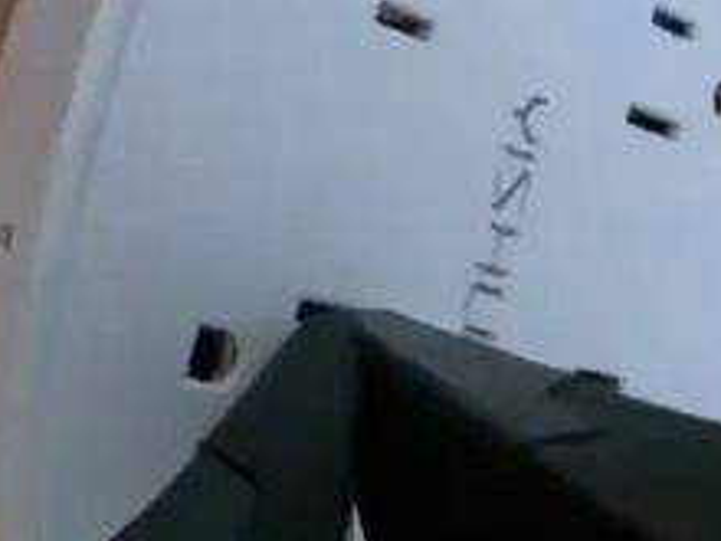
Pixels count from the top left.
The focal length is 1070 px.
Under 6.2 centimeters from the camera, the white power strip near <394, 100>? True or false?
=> False.
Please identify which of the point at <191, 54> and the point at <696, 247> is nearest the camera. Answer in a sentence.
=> The closer one is the point at <191, 54>.
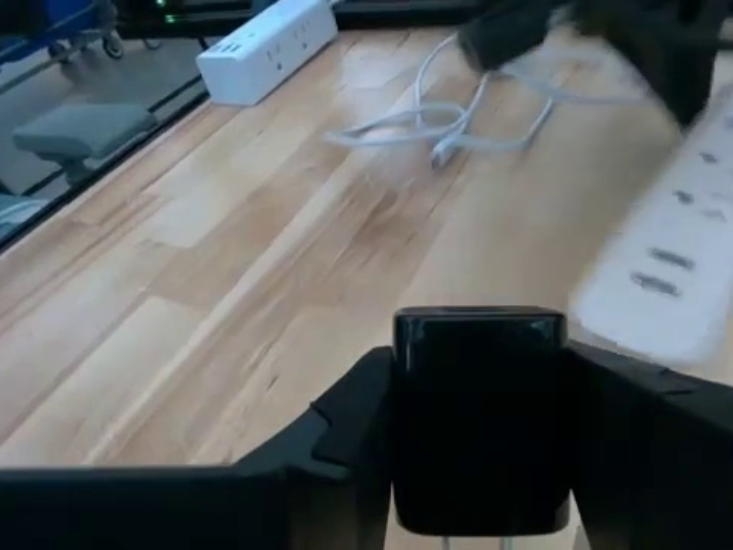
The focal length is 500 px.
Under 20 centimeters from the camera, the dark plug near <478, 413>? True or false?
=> True.
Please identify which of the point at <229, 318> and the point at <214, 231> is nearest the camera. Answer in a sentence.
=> The closer one is the point at <229, 318>.
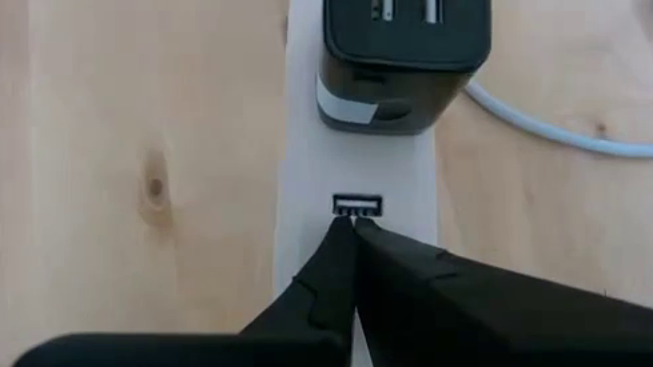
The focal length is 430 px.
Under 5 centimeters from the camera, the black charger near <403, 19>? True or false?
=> False.
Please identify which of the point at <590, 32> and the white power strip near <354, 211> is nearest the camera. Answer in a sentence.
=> The closer one is the white power strip near <354, 211>.
